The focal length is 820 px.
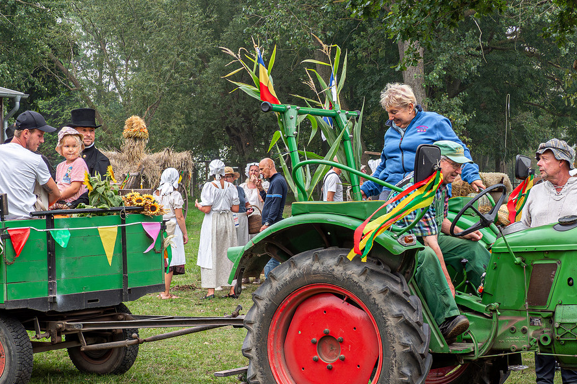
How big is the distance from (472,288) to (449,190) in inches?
26.5

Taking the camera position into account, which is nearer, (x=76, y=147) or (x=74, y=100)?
(x=76, y=147)

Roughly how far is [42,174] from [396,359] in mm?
3364

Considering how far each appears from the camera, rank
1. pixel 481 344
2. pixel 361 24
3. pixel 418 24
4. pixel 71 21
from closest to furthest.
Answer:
1. pixel 481 344
2. pixel 418 24
3. pixel 361 24
4. pixel 71 21

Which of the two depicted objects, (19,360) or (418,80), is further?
(418,80)

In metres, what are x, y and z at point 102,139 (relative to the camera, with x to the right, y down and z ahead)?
(-8.16, -2.31, 36.13)

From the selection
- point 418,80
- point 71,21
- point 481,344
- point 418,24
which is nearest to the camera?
point 481,344

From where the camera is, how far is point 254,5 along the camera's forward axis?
31.6 meters

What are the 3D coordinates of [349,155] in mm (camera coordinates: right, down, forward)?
(392, -235, 5283)

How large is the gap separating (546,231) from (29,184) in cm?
390

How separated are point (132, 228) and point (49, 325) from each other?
967 millimetres

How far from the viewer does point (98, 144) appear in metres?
35.0

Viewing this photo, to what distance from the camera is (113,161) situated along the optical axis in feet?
66.0

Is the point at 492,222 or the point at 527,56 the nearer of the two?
the point at 492,222

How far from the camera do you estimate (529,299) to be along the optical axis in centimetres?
477

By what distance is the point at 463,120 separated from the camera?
1049 inches

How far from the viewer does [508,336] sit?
15.7 feet

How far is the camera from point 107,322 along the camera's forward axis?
6056 millimetres

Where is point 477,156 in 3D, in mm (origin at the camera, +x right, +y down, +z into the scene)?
(7691, -1435, 33469)

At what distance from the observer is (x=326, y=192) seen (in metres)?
11.9

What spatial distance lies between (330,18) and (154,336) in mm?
22728

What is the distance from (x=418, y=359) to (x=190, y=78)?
103 ft

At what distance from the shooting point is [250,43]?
32.3m
